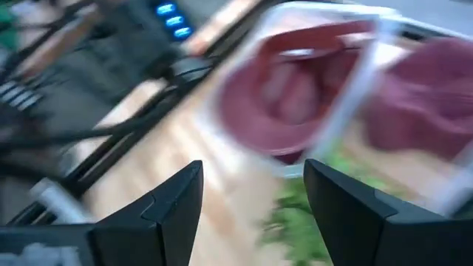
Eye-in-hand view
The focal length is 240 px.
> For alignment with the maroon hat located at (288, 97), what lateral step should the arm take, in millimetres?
68 to the right
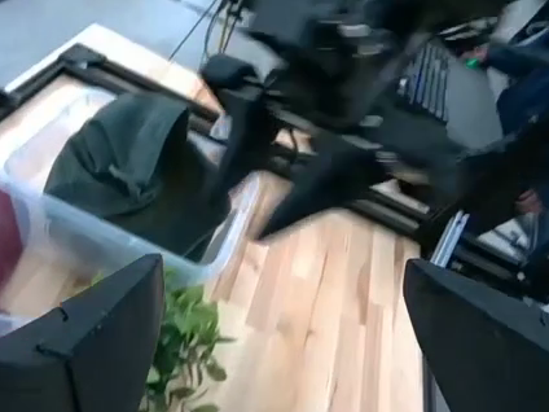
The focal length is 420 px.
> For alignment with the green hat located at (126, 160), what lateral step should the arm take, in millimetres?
155 to the left
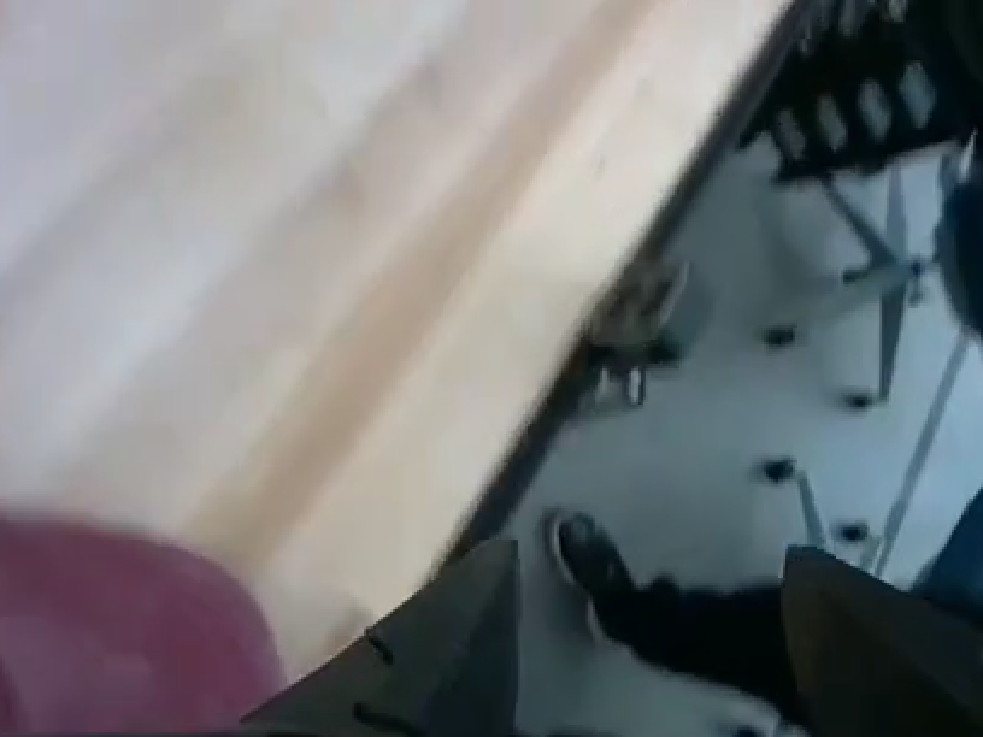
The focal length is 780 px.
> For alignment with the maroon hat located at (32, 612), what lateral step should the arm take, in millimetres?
171 to the left
